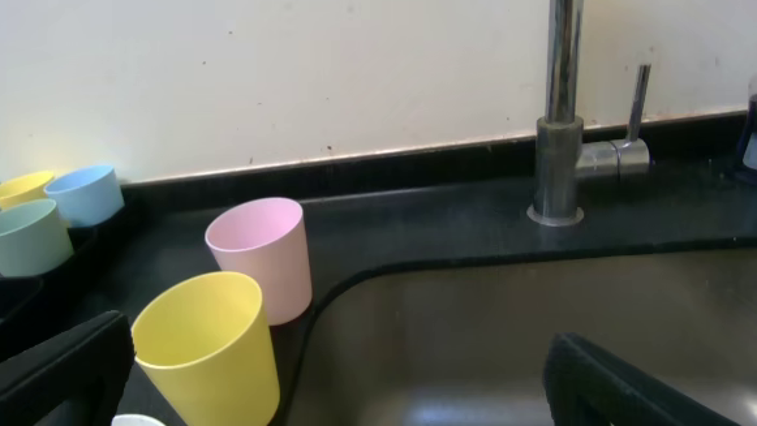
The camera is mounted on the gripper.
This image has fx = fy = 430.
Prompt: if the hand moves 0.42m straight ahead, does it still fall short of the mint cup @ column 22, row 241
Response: No.

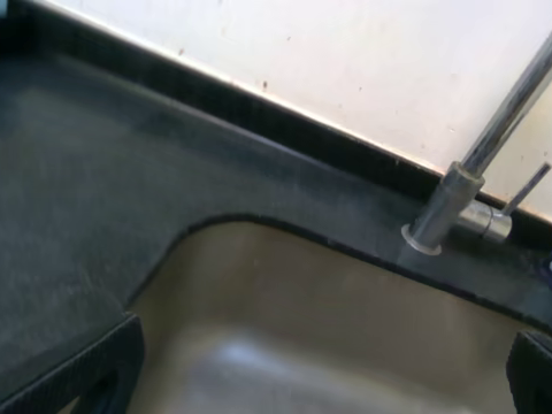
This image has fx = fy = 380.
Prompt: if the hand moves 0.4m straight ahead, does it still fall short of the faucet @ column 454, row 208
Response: No.

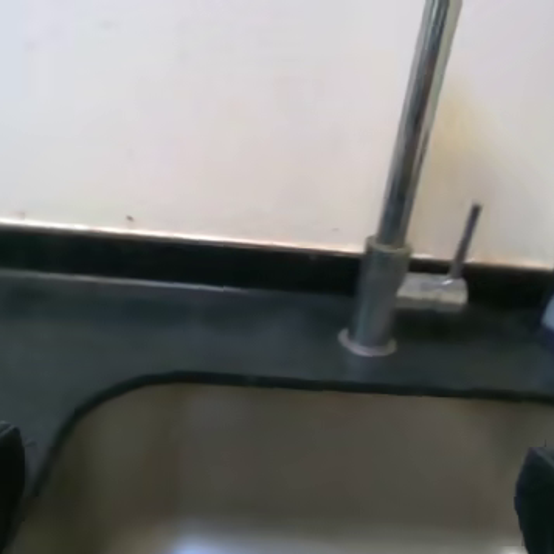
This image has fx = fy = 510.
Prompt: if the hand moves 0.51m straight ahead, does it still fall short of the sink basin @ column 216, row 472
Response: No.

